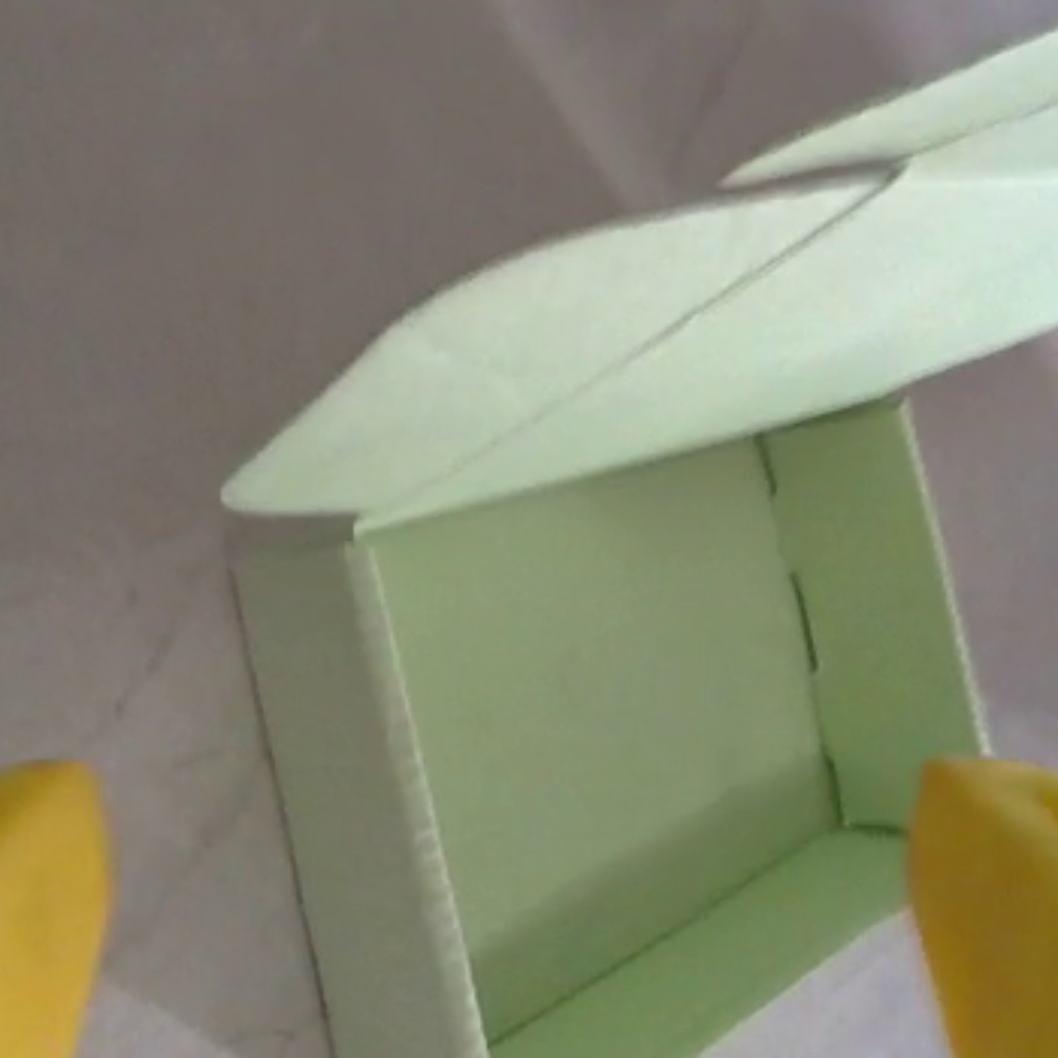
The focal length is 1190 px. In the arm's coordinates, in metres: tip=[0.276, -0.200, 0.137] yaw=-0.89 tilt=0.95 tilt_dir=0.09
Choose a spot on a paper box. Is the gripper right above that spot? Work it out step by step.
Paper box: pixel (615, 675)
Going straight down, the gripper lands at: (28, 780)
Error right in the picture ≈ 0.123 m
Error up in the picture ≈ 0.018 m
Picture right, in the arm's axes = (cos(yaw), sin(yaw)) = (cos(-0.89), sin(-0.89)) = (0.629, -0.777)
Picture up, in the arm's axes = (-sin(yaw), cos(yaw)) = (0.777, 0.629)
Move = error right * picture right + error up * picture up = 0.123 * (0.629, -0.777) + 0.018 * (0.777, 0.629) = (0.091, -0.084) m
Target = tip + move = (0.276, -0.200) + (0.091, -0.084) = (0.367, -0.284) m
Distance to move = sqrt(0.091^2 + (-0.084)^2) = 0.124 m
Lined up (within 0.02 m)? 0.124 >= 0.02, so no
